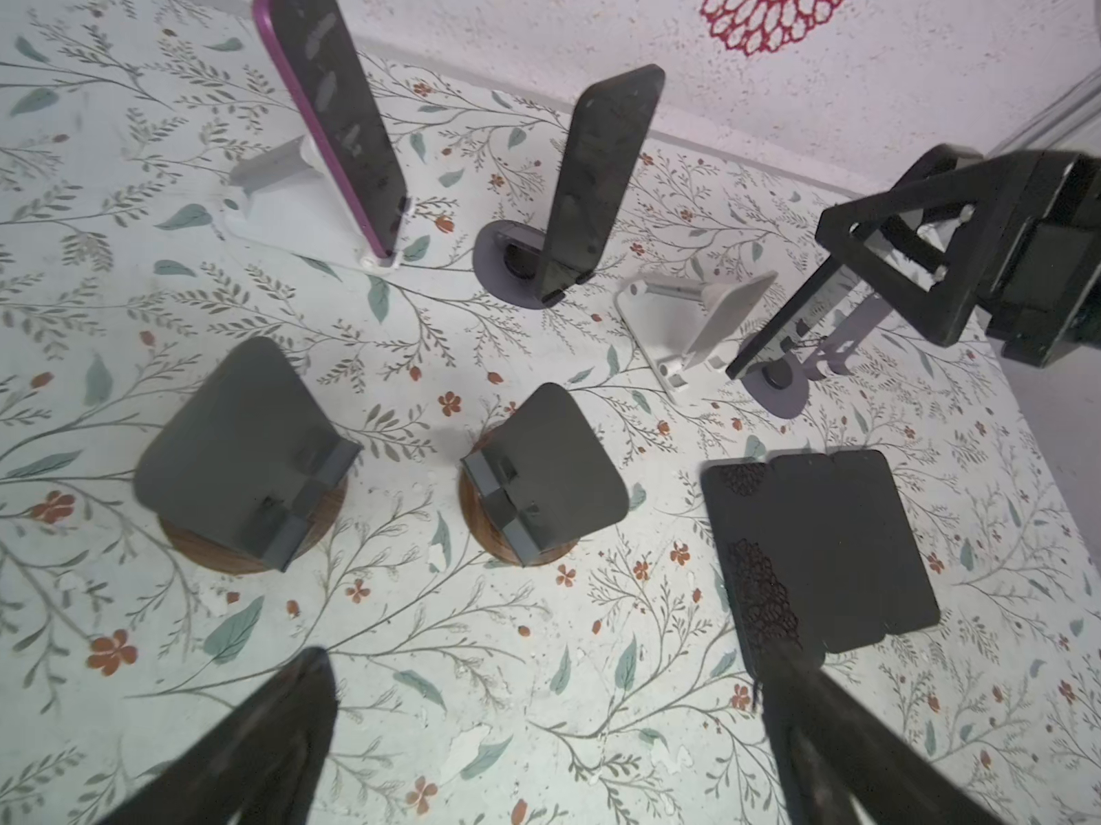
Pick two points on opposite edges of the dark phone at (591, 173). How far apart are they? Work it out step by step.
Actual span ≈ 14.9 cm
Opposite edges: (549, 298), (627, 72)
Span in pixels = √((627 - 549)² + (298 - 72)²) = 239 px
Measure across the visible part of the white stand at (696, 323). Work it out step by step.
Actual span ≈ 9.6 cm
Opposite edges: (695, 282), (698, 396)
Span in pixels = √((698 - 695)² + (396 - 282)²) = 114 px
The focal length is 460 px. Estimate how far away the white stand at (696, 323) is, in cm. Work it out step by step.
Distance from the camera = focal length × actual span / span in pixels = 460 × 9.6 / 114 = 38.7 cm
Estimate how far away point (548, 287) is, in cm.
34.1
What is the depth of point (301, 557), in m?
0.262
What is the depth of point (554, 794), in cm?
26.1
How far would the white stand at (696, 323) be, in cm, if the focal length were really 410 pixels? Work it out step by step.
Distance from the camera = focal length × actual span / span in pixels = 410 × 9.6 / 114 = 34.5 cm
